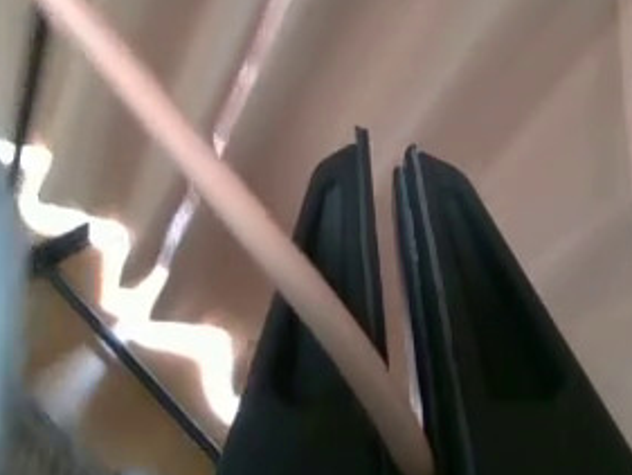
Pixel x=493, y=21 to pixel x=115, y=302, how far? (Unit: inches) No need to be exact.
30 inches
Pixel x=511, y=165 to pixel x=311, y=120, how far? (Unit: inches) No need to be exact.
9 inches
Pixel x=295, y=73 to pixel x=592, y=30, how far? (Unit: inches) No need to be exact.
12 inches
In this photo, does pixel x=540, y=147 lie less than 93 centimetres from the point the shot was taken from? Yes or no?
yes
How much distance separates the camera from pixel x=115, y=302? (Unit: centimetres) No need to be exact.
114 centimetres
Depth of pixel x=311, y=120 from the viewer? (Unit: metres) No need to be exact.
0.78 metres
